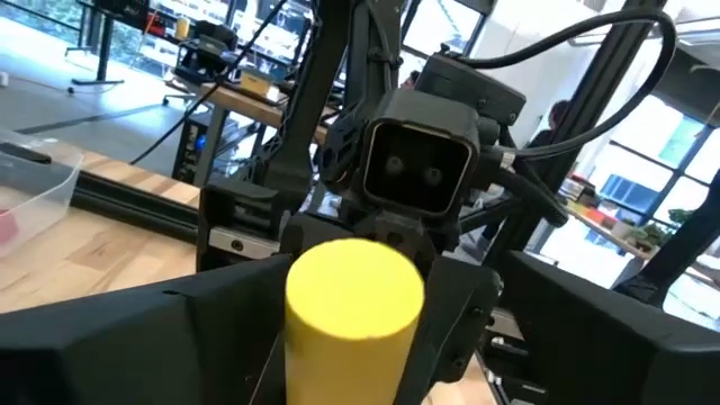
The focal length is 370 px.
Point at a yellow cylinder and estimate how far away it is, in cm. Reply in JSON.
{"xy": [351, 336], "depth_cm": 7.0}
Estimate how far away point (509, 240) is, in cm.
55.1
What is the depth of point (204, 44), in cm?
327.1
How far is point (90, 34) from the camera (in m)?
3.790
